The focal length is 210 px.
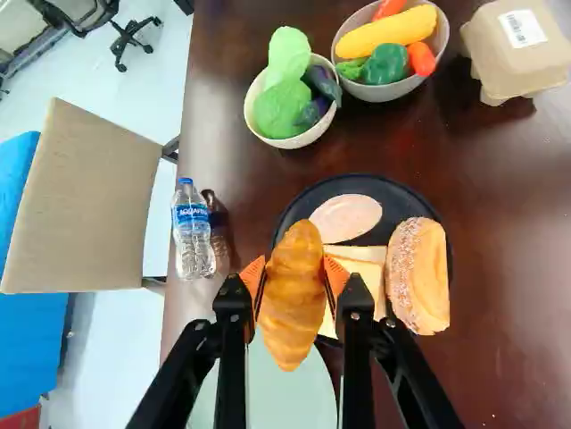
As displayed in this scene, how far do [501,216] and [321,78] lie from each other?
0.317m

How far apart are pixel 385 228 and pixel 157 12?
10.527 ft

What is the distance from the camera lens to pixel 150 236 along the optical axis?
4.741ft

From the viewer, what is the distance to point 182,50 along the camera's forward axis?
182.1 cm

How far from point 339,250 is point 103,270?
67.8 cm

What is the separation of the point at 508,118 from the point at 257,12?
589mm

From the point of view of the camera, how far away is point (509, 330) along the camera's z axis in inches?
9.82

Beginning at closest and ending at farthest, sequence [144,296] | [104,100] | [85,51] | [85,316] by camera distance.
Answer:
[144,296] < [85,316] < [104,100] < [85,51]

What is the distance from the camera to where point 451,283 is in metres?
0.279

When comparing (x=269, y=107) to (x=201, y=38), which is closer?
(x=269, y=107)

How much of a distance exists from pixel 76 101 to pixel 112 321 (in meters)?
2.464

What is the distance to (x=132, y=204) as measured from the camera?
0.681 m

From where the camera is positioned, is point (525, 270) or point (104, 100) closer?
point (525, 270)

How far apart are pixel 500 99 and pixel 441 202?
0.539 ft

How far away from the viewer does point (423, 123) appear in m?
0.334

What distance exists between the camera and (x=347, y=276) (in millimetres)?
156

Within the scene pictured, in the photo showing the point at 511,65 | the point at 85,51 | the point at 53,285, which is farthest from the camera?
the point at 85,51

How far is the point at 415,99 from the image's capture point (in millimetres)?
346

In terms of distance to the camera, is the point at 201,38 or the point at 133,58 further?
the point at 133,58

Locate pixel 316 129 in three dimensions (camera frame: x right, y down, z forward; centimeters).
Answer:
(3.5, -14.8, 33.3)

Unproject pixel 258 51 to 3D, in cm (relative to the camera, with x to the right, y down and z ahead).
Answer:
(-8.2, -39.7, 48.8)

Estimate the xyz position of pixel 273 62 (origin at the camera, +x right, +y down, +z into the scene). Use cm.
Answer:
(-3.2, -25.4, 33.3)

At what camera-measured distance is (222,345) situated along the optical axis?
0.109m
